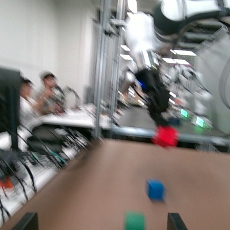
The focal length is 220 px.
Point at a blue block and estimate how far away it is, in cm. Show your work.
Pixel: (155, 189)
Opposite edges: (155, 201), (156, 180)
Span in pixels = √((156 - 155)² + (201 - 180)²) = 21 px
Real span ≈ 7.1 cm
Depth = focal length · real span / span in pixels = 220 · 7.1 / 21 = 74.4 cm
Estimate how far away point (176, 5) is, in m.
0.633
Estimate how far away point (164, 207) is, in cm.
70.9
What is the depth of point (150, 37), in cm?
75.5
